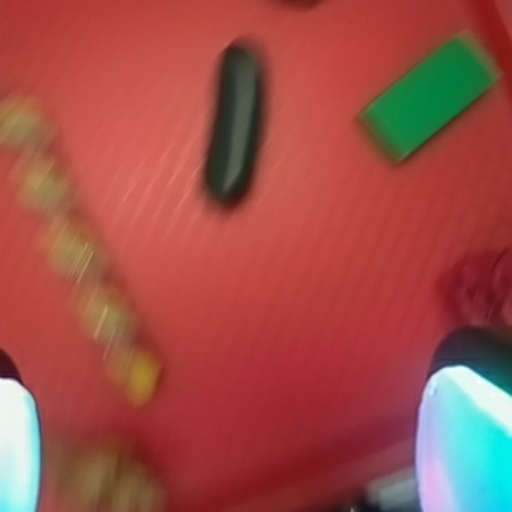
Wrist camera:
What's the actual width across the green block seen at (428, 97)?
0.030m
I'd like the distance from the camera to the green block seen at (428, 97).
0.241m
